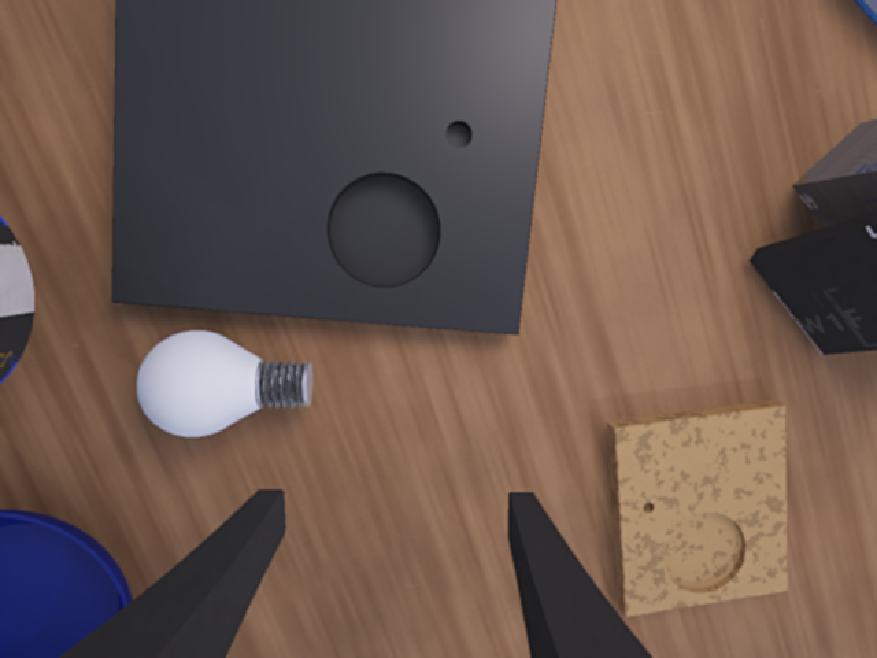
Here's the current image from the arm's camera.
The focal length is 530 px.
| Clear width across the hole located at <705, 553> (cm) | 3.6 cm |
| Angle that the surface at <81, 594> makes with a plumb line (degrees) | 90° |
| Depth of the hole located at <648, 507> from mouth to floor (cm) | 0.3 cm |
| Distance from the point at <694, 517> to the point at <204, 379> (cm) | 20.0 cm |
